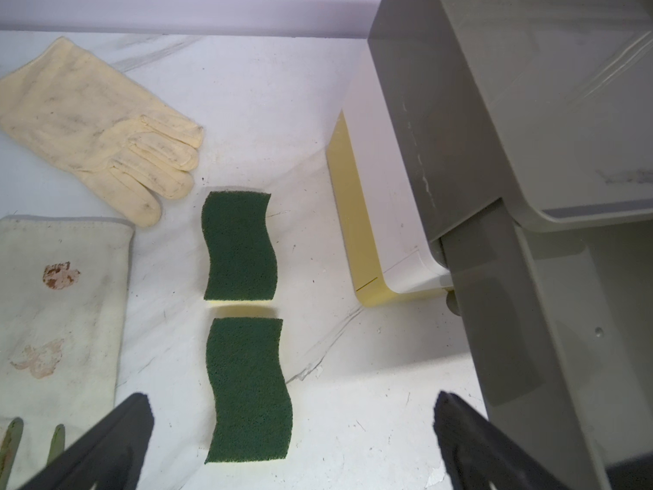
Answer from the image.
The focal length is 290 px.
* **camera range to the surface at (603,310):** 21.2 centimeters.
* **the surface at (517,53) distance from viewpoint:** 18.2 centimeters.
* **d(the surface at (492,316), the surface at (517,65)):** 13.3 centimeters.
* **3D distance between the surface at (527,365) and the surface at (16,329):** 38.1 centimeters.
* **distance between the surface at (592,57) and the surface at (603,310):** 15.0 centimeters.
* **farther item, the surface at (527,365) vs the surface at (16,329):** The surface at (16,329).
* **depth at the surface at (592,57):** 19.6 centimeters.
